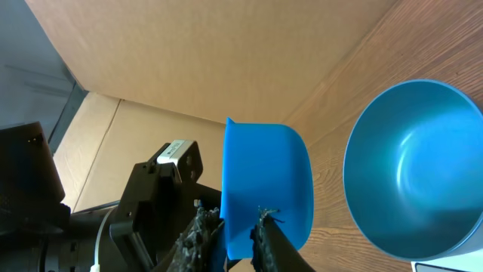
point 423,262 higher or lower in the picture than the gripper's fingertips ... Lower.
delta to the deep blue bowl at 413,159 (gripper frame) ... 20.6 cm right, 7.6 cm down, 18.0 cm forward.
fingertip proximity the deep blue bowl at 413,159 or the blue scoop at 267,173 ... The blue scoop.
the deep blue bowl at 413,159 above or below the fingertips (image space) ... Above.
